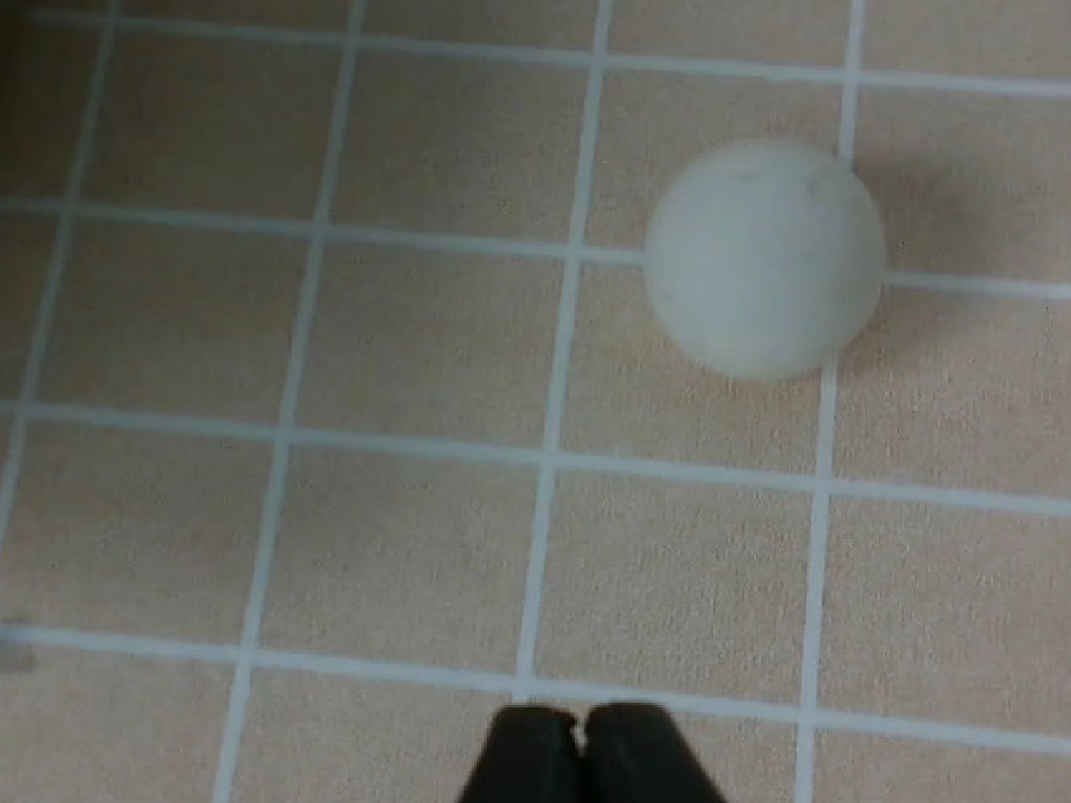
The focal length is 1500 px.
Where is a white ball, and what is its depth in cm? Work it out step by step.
Pixel: (766, 248)
Edges: (645, 259), (884, 259)
Span in pixels = 884 - 645 = 239 px
Real span: about 3.8 cm
Distance = focal length * real span / span in pixels = 1500 * 3.8 / 239 = 23.8 cm
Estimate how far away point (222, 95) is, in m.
0.291
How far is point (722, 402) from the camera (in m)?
0.268
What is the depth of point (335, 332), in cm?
27.6
